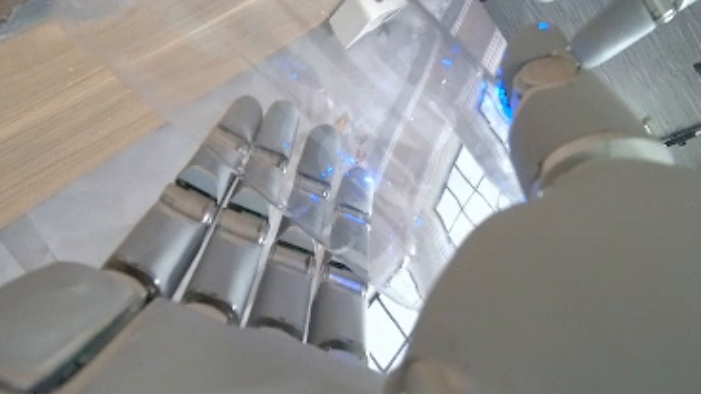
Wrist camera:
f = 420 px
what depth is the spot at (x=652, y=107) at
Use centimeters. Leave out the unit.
179.2
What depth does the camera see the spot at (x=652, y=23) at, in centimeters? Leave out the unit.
15.9
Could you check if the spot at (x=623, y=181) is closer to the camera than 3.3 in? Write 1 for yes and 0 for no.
1
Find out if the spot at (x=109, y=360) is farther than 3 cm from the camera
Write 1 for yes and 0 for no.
1
